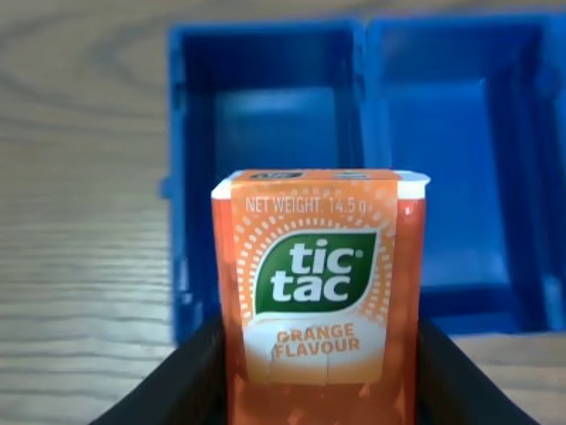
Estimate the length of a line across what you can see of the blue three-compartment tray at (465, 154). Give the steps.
Real size ≈ 16.9 cm
Edge pixels: (460, 18), (473, 332)
Size in pixels = sqrt((473 - 460)^2 + (332 - 18)^2) = 314 px
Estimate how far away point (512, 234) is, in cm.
27.6
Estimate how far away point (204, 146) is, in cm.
25.8
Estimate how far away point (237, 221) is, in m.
0.08
